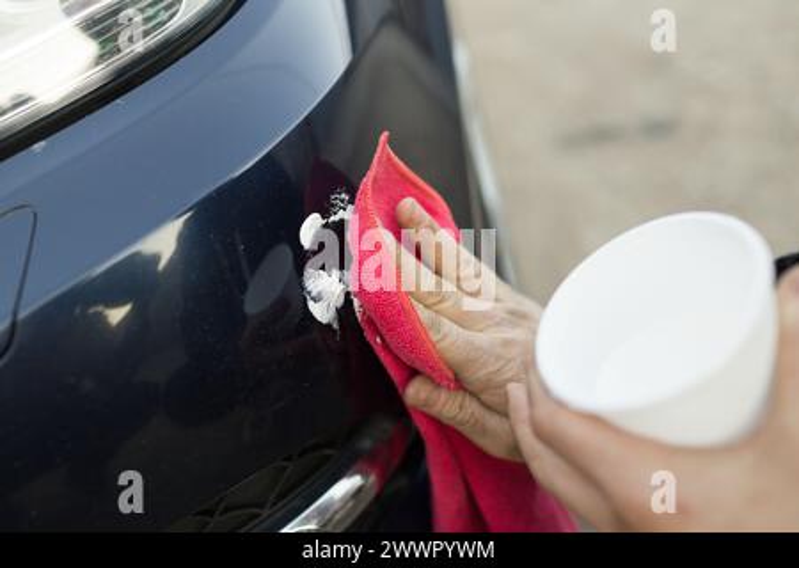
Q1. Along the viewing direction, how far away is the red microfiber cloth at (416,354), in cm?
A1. 78.5 cm

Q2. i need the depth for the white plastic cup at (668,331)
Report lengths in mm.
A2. 694 mm

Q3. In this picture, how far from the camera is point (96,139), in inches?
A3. 29.4 in

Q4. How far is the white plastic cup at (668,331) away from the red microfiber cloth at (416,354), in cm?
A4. 13.8 cm

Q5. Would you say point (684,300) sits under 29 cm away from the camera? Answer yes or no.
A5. no

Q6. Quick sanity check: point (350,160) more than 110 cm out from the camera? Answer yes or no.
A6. no

